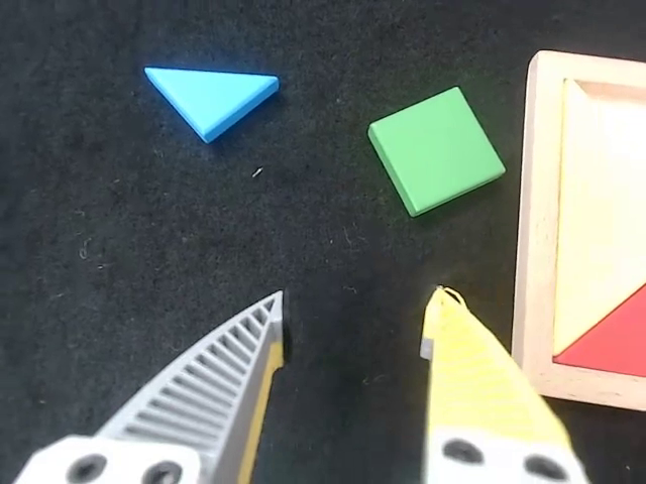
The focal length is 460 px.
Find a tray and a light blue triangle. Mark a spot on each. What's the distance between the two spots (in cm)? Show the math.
Tray: at (535, 221), depth ≈ 15.5 cm
Light blue triangle: at (211, 96), depth ≈ 16.0 cm
Difference in the image plane ≈ 11.9 cm
Depth difference = 16.0 - 15.5 = 0.5 cm
Total distance = sqrt(difference in the image plane^2 + depth difference^2) = sqrt(11.9^2 + 0.5^2) = 11.9 cm
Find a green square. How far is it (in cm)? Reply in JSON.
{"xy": [436, 148], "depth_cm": 15.6}
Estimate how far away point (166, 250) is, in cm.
15.8
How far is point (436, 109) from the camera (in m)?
0.16
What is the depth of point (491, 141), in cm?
16.6
